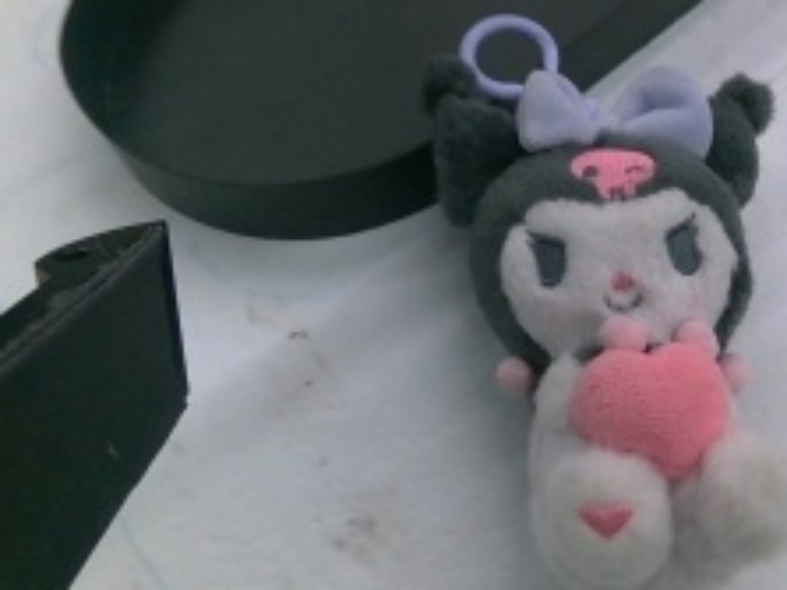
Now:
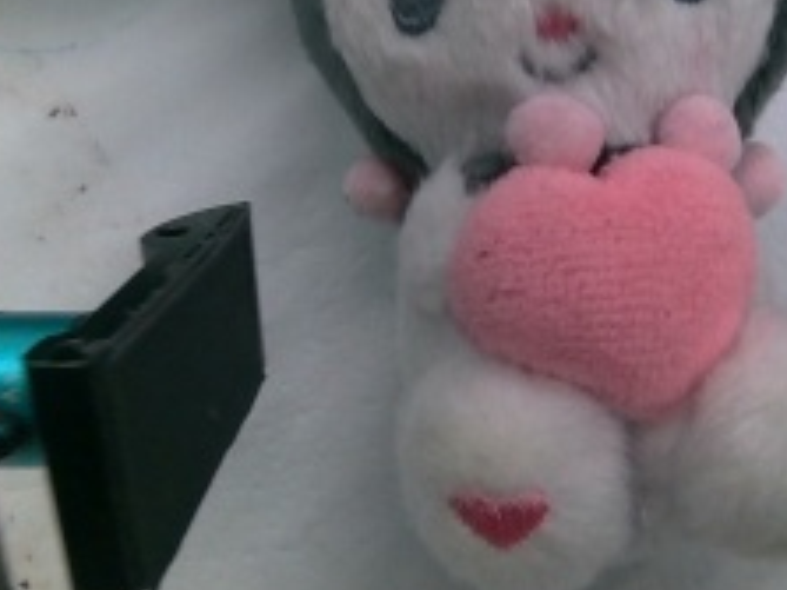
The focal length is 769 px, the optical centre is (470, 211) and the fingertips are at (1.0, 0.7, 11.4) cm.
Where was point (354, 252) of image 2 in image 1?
[484, 429]
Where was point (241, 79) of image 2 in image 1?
[410, 319]
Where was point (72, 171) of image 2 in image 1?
[302, 371]
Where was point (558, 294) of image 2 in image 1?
[632, 404]
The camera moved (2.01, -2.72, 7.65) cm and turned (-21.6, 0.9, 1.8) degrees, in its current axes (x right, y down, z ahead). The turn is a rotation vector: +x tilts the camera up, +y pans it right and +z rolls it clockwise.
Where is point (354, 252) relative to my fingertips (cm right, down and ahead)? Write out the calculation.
In image 1: (484, 429)
Lens distortion: small
Corrected for the turn = (484, 429) rotated by (21.6, -0.9, -1.8) degrees = (474, 133)
Disparity in x = 474 − 354 = 120 px
Pixels from centre = 474 − 470 = 4 px
Depth = (focal length × move right − pixels from centre × move ahead) / disparity = (769 × 2.01 − 4 × 7.65) / 120 = (1545.69 − 30.6) / 120 = 1515.09 / 120 = 12.6 cm
Right of the camera = (x − centre x) × depth / focal length = (354 − 470) × 12.6 / 769 = -1.9 cm
Down from the camera = (y − centre y) × depth / focal length = (252 − 211) × 12.6 / 769 = 0.7 cm
Offset = (right, down, depth) − fingertips = (-1.9, 0.7, 12.6) − (1.0, 0.7, 11.4) = (-2.9, 0.0, 1.2) cm
Between the fingers? maybe
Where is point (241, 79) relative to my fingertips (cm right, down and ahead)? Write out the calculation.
In image 1: (410, 319)
Lens distortion: small
Corrected for the turn = (410, 319) rotated by (21.6, -0.9, -1.8) degrees = (395, 27)
Disparity in x = 395 − 241 = 154 px
Pixels from centre = 395 − 470 = -75 px
Depth = (focal length × move right − pixels from centre × move ahead) / disparity = (769 × 2.01 − (-75) × 7.65) / 154 = (1545.69 − (-573.75)) / 154 = 2119.44 / 154 = 13.8 cm
Right of the camera = (x − centre x) × depth / focal length = (241 − 470) × 13.8 / 769 = -4.1 cm
Down from the camera = (y − centre y) × depth / focal length = (79 − 211) × 13.8 / 769 = -2.4 cm
Offset = (right, down, depth) − fingertips = (-4.1, -2.4, 13.8) − (1.0, 0.7, 11.4) = (-5.1, -3.1, 2.4) cm
Between the fingers? no
